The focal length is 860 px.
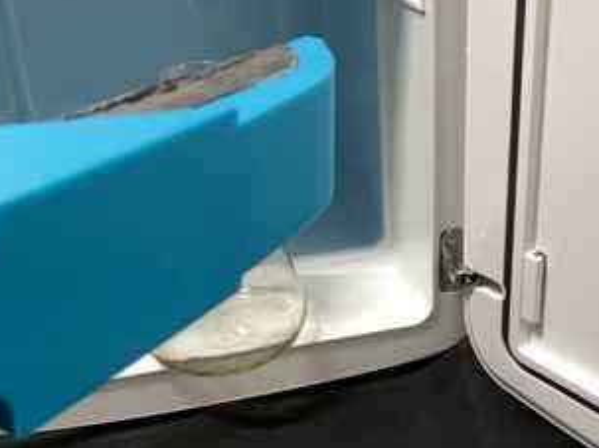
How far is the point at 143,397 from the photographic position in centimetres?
42.5

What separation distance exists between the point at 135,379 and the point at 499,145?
203 mm

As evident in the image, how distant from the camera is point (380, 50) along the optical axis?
444 millimetres

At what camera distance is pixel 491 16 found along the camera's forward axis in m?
0.348

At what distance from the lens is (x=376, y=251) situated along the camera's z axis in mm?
496

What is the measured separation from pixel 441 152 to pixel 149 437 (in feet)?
0.633

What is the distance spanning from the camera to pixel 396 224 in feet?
1.560

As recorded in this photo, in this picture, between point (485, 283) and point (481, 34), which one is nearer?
point (481, 34)

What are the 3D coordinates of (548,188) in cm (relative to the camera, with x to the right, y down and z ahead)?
(10.5, -1.5, 35.7)

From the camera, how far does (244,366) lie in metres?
0.420

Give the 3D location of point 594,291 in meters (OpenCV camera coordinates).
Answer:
(0.123, 0.028, 0.354)

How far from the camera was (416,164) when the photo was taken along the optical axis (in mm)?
424

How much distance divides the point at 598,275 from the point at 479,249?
0.063 m

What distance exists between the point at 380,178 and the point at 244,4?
0.156 m

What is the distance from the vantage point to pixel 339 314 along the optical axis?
0.448m

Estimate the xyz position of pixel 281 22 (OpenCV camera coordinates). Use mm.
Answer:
(-12, -132, 557)

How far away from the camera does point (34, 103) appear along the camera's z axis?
546 mm

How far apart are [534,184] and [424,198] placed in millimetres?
71

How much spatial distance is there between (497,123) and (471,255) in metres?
0.072
